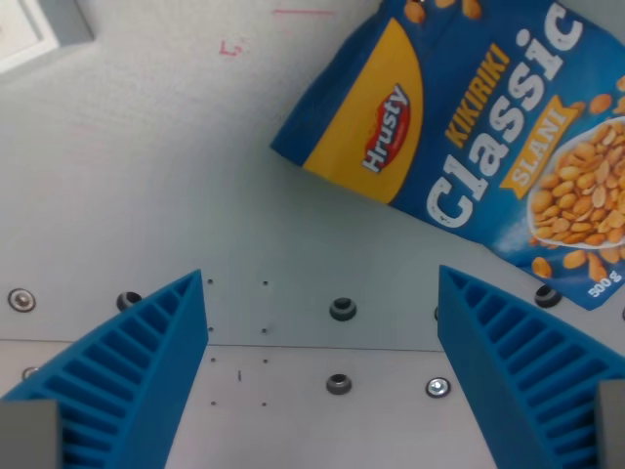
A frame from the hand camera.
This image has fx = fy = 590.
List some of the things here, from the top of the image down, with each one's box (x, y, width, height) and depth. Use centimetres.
1. blue peanut bag: [272, 0, 353, 310], 31.3 cm
2. white box: [0, 0, 93, 74], 28.0 cm

